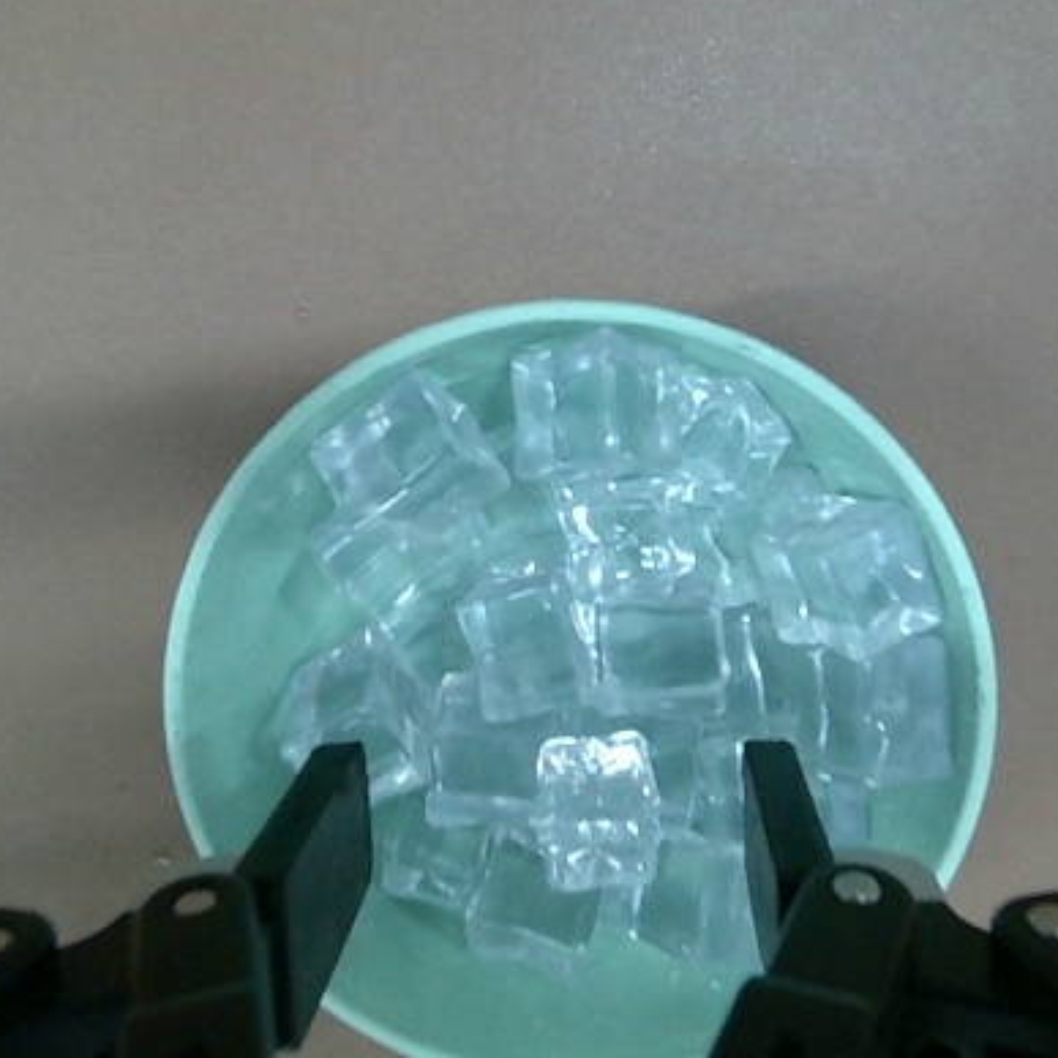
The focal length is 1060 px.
Based on the image, is the ice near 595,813 more than 50 mm across? Write 1 for yes and 0 for no.

0

The ice is where the pale green dish near 407,988 has to end up. Which way does it move, left or right?

Right.

To be placed on the pale green dish near 407,988, does the ice have to go down or up in the frame?

Down.

